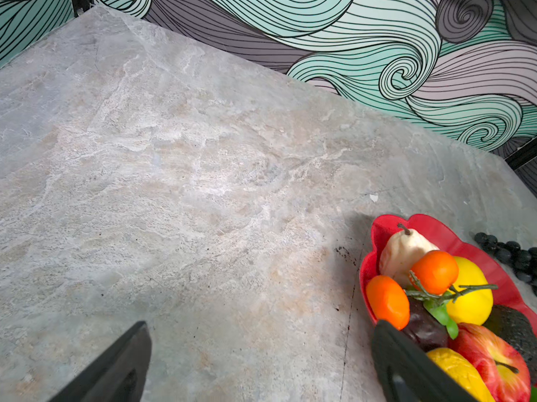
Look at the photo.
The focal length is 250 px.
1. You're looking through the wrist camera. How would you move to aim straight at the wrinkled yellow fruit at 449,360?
Right: 6.1 inches and down: 4.6 inches
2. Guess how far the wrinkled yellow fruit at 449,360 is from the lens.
7.8 inches
